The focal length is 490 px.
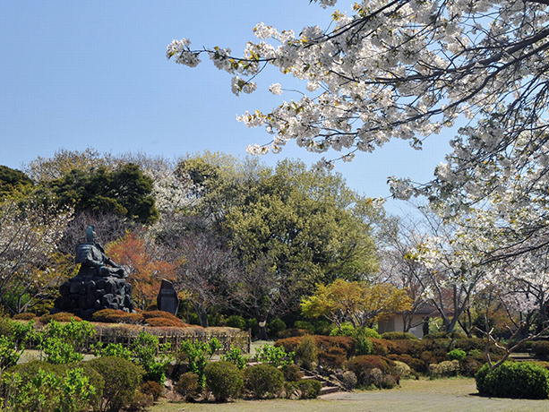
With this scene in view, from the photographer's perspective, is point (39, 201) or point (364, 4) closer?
point (364, 4)

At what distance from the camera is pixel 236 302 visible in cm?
3135

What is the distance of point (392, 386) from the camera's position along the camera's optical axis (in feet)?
58.8

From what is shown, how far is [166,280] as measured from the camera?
20.5m

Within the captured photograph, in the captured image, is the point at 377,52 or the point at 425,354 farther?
the point at 425,354

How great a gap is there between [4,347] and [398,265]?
3310cm

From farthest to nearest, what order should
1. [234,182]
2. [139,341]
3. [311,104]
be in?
[234,182], [139,341], [311,104]

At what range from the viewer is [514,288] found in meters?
21.4

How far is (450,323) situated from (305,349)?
41.9 ft

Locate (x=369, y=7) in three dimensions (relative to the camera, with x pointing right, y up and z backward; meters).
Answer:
(1.10, 2.29, -5.67)

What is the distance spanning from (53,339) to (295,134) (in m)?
6.54

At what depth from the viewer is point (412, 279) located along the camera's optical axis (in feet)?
120

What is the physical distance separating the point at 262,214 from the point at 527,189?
81.4 ft

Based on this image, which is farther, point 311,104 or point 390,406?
point 390,406

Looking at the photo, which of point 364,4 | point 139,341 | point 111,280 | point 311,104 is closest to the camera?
point 364,4

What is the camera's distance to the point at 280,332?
25232mm

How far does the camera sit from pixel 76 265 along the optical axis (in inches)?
884

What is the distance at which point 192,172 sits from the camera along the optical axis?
125 ft

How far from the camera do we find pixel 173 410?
10284 millimetres

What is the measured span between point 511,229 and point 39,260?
20.4m

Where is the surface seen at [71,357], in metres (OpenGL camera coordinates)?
(-3.65, -2.73, -8.95)

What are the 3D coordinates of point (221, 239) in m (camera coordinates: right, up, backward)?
(-3.47, -2.21, -32.57)

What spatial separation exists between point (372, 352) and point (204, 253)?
12130mm
